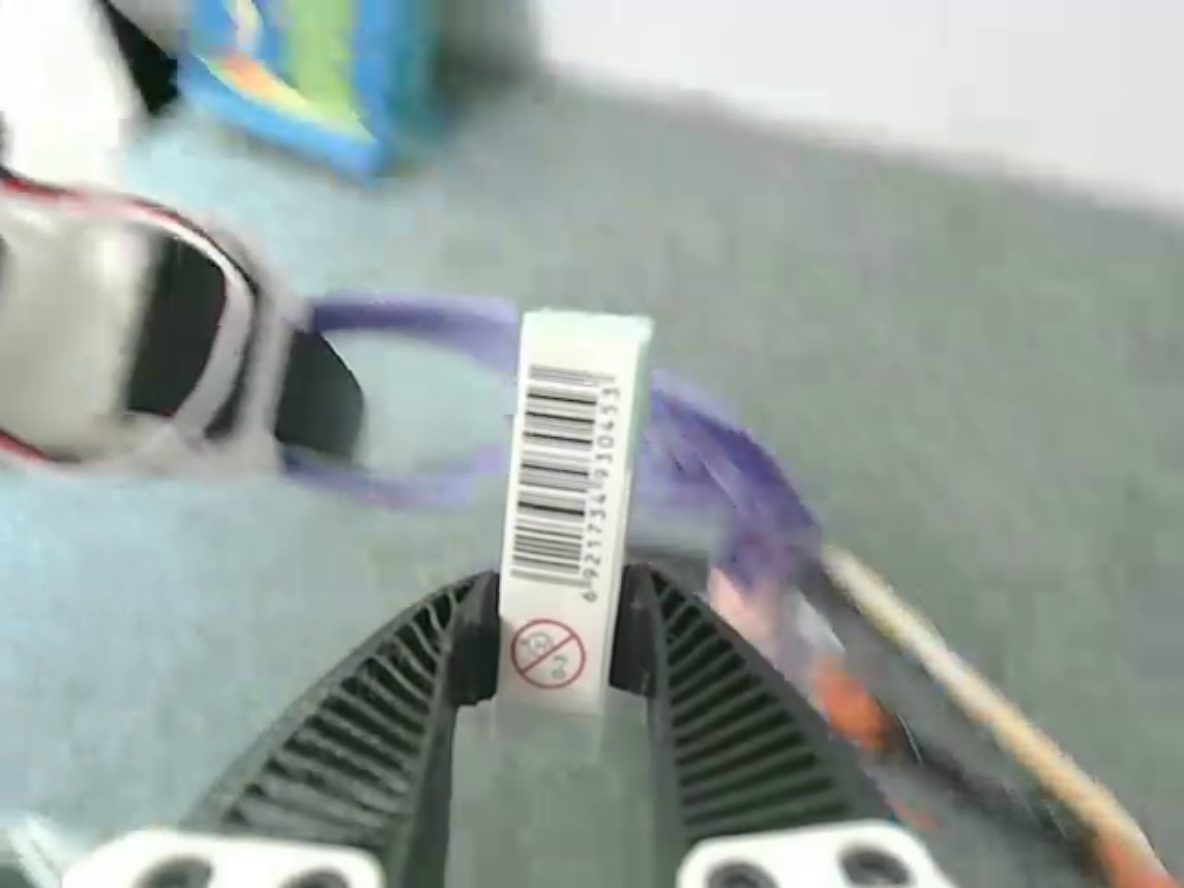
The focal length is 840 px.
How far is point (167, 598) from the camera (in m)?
0.39
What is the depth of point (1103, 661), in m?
0.30
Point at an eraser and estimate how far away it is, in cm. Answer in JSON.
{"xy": [576, 489], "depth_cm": 11.8}
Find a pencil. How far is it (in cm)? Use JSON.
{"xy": [1001, 720], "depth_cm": 28.8}
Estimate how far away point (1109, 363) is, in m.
0.37
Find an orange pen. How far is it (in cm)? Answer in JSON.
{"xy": [851, 711], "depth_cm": 29.6}
